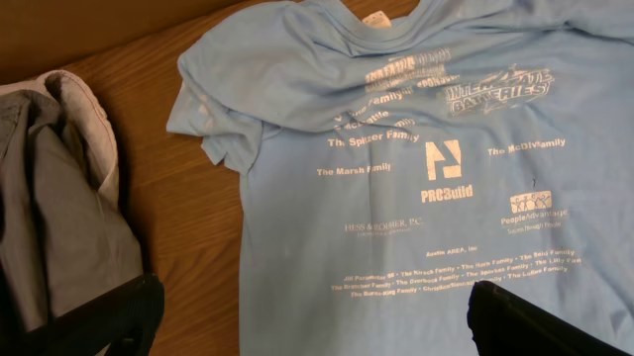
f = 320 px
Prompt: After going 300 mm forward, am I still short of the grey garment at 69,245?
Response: Nope

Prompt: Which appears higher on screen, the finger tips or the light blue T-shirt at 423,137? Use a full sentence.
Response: In the image, the light blue T-shirt at 423,137 appears higher than the finger tips.

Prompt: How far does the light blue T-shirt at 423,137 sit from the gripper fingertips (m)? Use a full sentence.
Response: From the fingertips, the distance to the light blue T-shirt at 423,137 comes to 0.292 m.

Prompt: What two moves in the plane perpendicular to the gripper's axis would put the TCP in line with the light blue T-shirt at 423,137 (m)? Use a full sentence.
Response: Aligning the claw with the light blue T-shirt at 423,137 in gripper coordinates takes 0.115 m right and 0.042 m down.

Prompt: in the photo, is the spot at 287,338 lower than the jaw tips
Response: Yep.

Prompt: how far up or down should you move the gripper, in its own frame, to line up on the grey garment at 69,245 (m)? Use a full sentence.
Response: The up/down offset of the grey garment at 69,245 from the tool axis, in the tool frame, is 0.103 m down.

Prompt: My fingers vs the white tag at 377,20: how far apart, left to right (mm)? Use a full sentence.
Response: For the fingers to line up with the white tag at 377,20, the hand should shift 65 mm right.

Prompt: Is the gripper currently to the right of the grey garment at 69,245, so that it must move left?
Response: Yep

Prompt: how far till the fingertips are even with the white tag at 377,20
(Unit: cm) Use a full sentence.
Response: Along the tool axis, the white tag at 377,20 sits beyond the tool tip by 31.9 cm.

